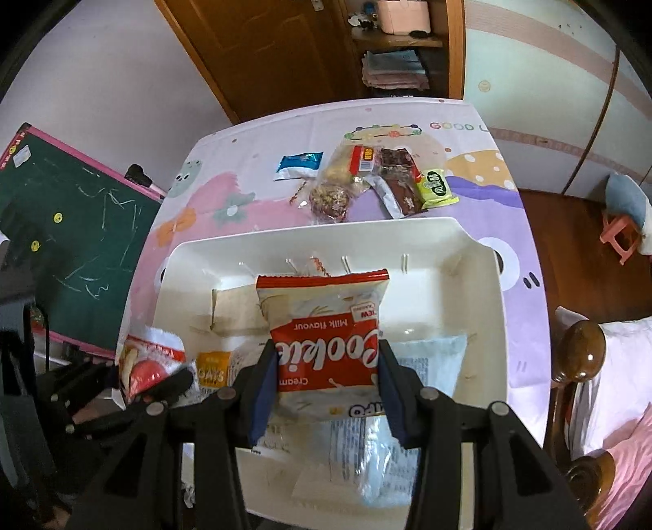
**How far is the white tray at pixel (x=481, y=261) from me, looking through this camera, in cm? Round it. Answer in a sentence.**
From the viewpoint of this photo, the white tray at pixel (x=481, y=261) is 17 cm away.

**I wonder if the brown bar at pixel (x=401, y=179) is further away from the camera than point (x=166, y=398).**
yes

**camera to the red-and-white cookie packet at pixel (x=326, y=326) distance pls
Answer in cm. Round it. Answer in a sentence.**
The range from the camera to the red-and-white cookie packet at pixel (x=326, y=326) is 11 cm.

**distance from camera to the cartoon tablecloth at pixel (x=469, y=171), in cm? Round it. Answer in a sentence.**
In this image, the depth of the cartoon tablecloth at pixel (x=469, y=171) is roughly 28 cm.

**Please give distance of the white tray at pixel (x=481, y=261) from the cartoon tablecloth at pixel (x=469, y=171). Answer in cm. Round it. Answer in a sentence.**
A string stretched from the white tray at pixel (x=481, y=261) to the cartoon tablecloth at pixel (x=469, y=171) would measure 19 cm.

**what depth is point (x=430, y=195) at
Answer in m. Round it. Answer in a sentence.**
From the viewpoint of this photo, point (x=430, y=195) is 0.27 m away.

